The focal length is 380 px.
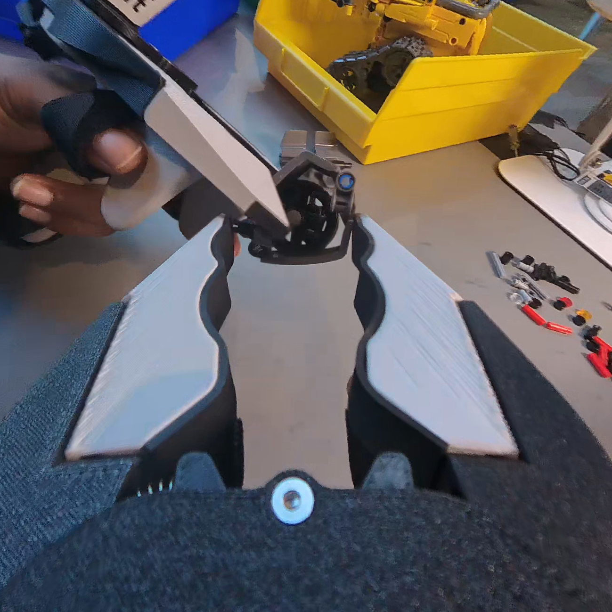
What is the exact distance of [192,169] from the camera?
0.131 m

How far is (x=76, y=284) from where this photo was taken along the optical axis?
211mm

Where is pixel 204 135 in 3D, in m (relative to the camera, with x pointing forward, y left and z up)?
(0.120, 0.035, 0.059)

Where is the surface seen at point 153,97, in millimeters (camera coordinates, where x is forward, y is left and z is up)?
(119, 52, 73)

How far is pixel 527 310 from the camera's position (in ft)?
0.899

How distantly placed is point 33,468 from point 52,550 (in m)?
0.017

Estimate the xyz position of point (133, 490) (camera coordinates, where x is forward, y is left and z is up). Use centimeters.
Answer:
(6.2, 2.6, -2.7)

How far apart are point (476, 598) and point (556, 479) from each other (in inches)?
0.96

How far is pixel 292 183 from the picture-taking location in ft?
0.435

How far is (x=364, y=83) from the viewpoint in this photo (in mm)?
366

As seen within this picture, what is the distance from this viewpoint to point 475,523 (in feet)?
0.179

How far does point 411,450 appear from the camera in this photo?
0.071 m

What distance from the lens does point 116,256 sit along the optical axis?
0.744 ft

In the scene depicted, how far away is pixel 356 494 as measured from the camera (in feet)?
0.186
